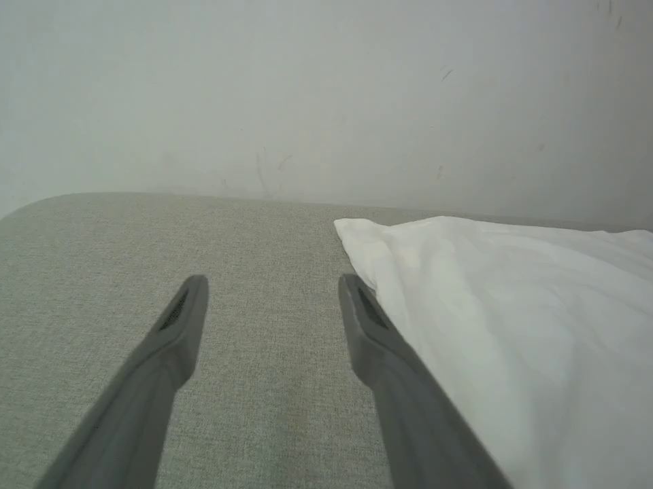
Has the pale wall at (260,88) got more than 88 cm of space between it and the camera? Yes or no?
No
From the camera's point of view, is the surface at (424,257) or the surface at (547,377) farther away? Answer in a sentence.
From the camera's viewpoint, the farther of the surface at (547,377) and the surface at (424,257) is the surface at (424,257).
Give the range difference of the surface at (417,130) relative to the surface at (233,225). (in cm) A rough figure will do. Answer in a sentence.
In this image, the surface at (417,130) is behind the surface at (233,225) by roughly 14 cm.
